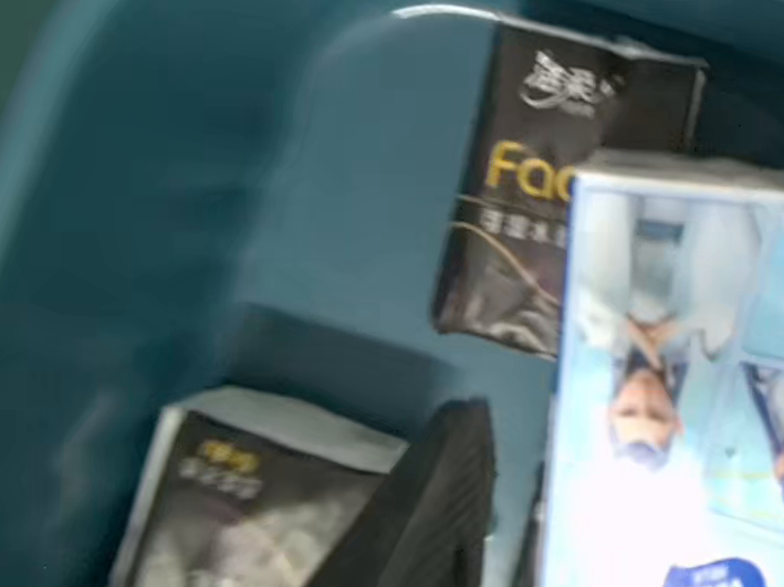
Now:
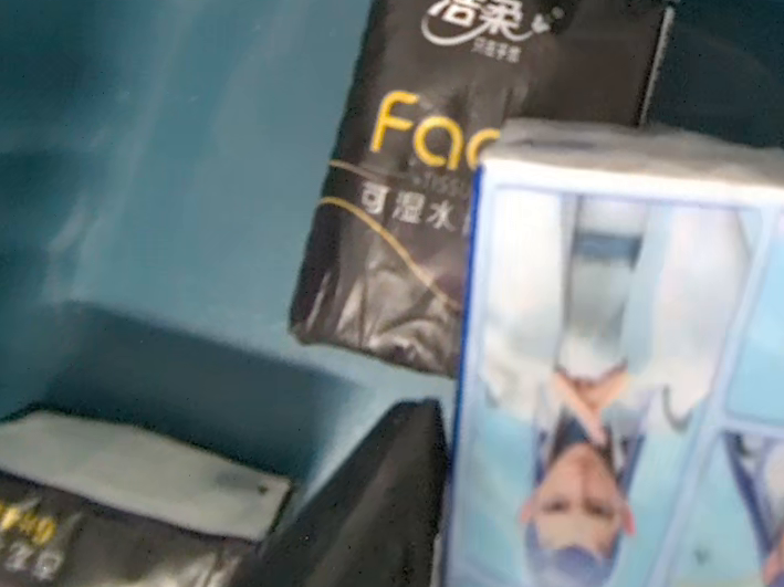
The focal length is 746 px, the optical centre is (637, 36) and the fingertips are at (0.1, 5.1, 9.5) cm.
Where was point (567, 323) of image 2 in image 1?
[634, 283]
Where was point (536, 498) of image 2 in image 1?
[614, 406]
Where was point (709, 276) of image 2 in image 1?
[731, 253]
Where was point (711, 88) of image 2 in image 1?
[735, 127]
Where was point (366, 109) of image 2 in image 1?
[482, 156]
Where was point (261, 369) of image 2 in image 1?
[391, 356]
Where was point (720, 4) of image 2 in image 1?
[737, 67]
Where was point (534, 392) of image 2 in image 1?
[612, 332]
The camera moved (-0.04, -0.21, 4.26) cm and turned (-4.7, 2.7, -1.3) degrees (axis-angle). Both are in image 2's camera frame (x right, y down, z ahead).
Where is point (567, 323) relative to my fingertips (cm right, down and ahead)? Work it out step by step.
Same point in image 1: (634, 283)
Lens distortion: small
Corrected for the turn = (634, 283) rotated by (4.7, -2.7, 1.3) degrees = (594, 217)
Shift in y = 217 - 323 = -106 px
Pixels from centre = 217 - 36 = 181 px
Depth = (focal length · move down - pixels from centre · move ahead) / shift = (746 · (-0.21) - 181 · 4.26) / (-106) = (-156.66 - 771.06) / (-106) = -927.72 / (-106) = 8.8 cm
Right of the camera ≈ -0.8 cm
Down from the camera ≈ 3.1 cm
Offset = (right, down, depth) - fingertips = (-0.8, 3.1, 8.8) - (0.1, 5.1, 9.5) = (-0.9, -2.0, -0.7) cm
Between the fingers? no
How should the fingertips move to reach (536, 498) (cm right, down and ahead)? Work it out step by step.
Same point in image 1: (614, 406)
Lens distortion: small
Corrected for the turn = (614, 406) rotated by (4.7, -2.7, 1.3) degrees = (573, 332)
Shift in y = 332 - 498 = -166 px
Pixels from centre = 332 - 36 = 296 px
Depth = (focal length · move down - pixels from centre · move ahead) / shift = (746 · (-0.21) - 296 · 4.26) / (-166) = (-156.66 - 1260.96) / (-166) = -1417.62 / (-166) = 8.5 cm
Right of the camera ≈ -1.2 cm
Down from the camera ≈ 5.0 cm
Offset = (right, down, depth) - fingertips = (-1.2, 5.0, 8.5) - (0.1, 5.1, 9.5) = (-1.3, -0.1, -1.0) cm
Between the fingers? yes
